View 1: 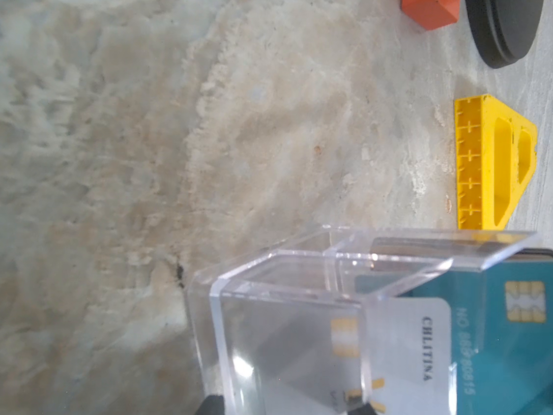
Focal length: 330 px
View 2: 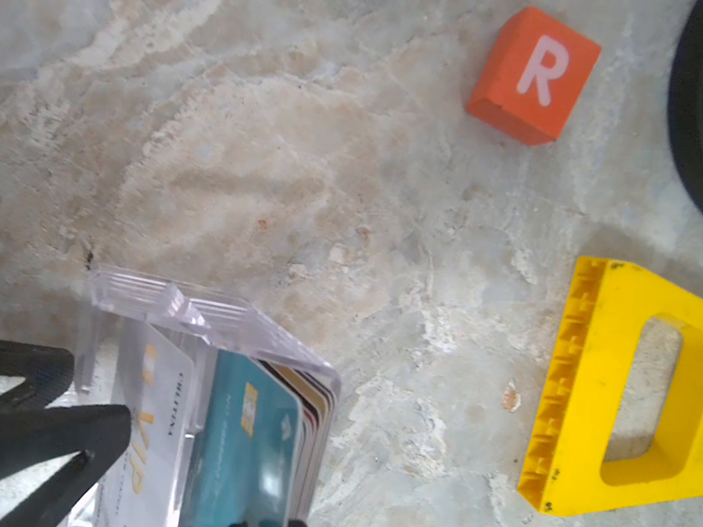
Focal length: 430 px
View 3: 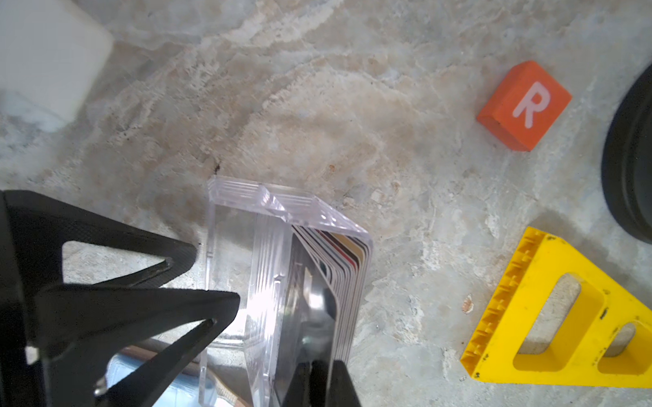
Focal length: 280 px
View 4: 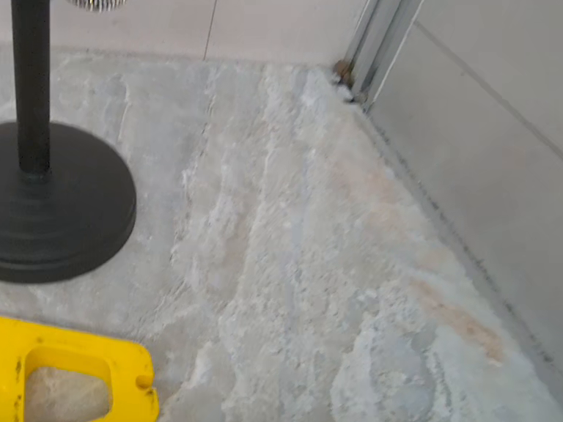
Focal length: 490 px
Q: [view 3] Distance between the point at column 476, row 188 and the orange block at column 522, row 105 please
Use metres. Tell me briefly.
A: Best guess: 0.045 m.
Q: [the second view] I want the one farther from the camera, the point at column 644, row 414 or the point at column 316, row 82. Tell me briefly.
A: The point at column 644, row 414.
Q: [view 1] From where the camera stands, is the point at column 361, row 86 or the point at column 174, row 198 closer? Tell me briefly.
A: The point at column 174, row 198 is nearer.
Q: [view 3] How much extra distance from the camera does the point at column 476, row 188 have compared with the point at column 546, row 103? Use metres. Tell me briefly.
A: 0.022 m.
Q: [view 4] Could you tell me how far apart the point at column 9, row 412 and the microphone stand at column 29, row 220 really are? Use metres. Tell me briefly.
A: About 0.104 m apart.
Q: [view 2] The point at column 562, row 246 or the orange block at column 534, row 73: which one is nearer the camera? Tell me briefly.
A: That would be the orange block at column 534, row 73.
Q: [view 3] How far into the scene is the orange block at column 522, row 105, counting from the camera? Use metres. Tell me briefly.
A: Its depth is about 0.144 m.
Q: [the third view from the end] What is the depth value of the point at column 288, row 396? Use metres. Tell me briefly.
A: 0.085 m.
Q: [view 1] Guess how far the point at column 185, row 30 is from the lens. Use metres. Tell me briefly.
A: Looks like 0.091 m.
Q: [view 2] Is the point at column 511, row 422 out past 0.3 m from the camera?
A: No
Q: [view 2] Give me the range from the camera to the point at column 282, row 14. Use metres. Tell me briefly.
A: 0.155 m, roughly.
